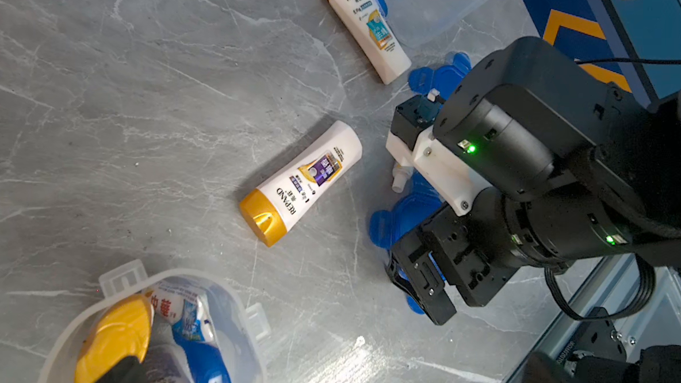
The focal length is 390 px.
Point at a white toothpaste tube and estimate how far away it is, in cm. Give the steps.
Position in the image: (285, 196)
Opposite edges: (251, 227), (356, 136)
Span in the image = sqrt((356 - 251)**2 + (227 - 136)**2) = 139 px
Actual span ~ 11.9 cm
Depth = focal length * actual span / span in the image = 390 * 11.9 / 139 = 33.4 cm
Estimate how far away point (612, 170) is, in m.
0.17
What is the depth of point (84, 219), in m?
0.26
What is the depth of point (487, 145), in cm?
19.6
